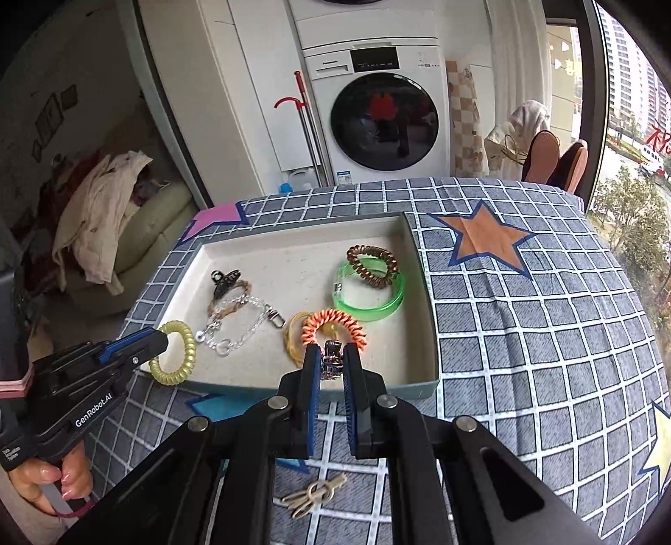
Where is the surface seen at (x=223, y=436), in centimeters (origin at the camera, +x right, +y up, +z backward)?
(-3.3, -4.8, -6.1)

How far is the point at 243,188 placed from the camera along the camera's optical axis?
1.021 m

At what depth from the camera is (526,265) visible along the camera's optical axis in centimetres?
24.9

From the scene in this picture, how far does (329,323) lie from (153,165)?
4.175 feet

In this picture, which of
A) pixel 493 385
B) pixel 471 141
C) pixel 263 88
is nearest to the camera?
pixel 493 385

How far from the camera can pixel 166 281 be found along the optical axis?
14.21 inches

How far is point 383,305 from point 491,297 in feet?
0.371

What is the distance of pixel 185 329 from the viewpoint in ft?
0.575

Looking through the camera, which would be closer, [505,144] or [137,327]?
[137,327]

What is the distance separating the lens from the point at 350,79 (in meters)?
0.894

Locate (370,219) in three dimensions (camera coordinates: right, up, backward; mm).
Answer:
(42, 64, -310)

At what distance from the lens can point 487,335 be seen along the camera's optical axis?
7.99 inches

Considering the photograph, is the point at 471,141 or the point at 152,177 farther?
the point at 471,141

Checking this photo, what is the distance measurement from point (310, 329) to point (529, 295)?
0.746ft

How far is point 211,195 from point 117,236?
1.532ft

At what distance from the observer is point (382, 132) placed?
105.4 centimetres

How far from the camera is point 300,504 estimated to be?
132 millimetres
